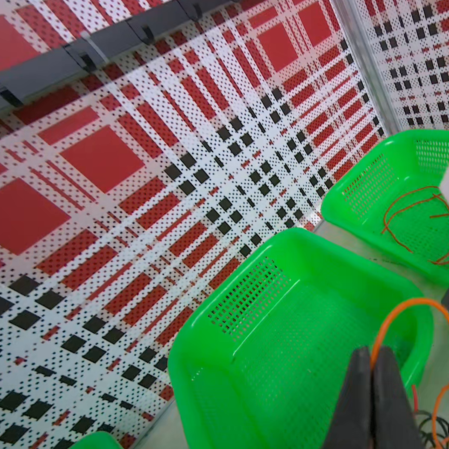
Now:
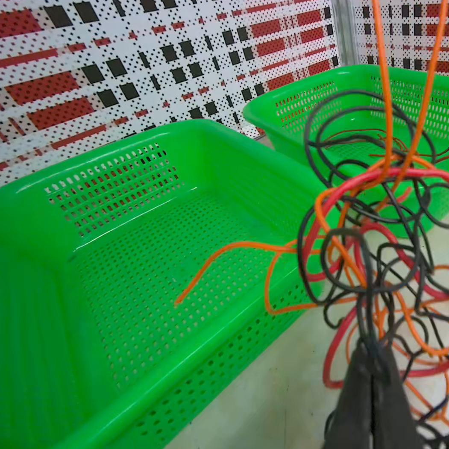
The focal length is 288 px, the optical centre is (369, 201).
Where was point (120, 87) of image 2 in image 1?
[230, 217]
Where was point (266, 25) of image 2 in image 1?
[316, 121]
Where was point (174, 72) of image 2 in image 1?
[261, 189]
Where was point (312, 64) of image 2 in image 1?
[357, 133]
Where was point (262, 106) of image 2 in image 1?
[336, 203]
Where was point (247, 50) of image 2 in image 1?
[306, 147]
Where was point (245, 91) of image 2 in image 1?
[312, 179]
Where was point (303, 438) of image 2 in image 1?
out of view
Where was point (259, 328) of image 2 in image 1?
hidden
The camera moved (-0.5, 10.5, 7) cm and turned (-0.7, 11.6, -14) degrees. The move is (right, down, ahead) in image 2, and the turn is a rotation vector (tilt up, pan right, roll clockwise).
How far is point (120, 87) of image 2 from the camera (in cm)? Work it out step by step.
Match in image 1: (230, 217)
Lens distortion: small, but non-square pixels can throw off triangulation
Depth by eye ~ 44.9 cm
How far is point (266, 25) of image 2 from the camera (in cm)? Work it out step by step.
Match in image 1: (316, 121)
Lens distortion: small, but non-square pixels can throw off triangulation
Depth by eye ~ 59.8 cm
